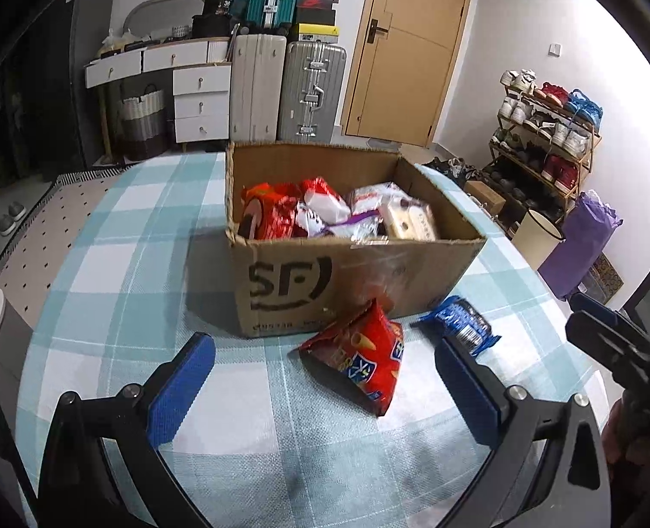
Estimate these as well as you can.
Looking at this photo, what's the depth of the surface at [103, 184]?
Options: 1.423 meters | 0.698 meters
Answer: 1.423 meters
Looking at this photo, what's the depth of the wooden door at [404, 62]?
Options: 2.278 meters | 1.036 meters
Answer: 2.278 meters
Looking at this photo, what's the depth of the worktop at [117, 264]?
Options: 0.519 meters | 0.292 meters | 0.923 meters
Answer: 0.292 meters
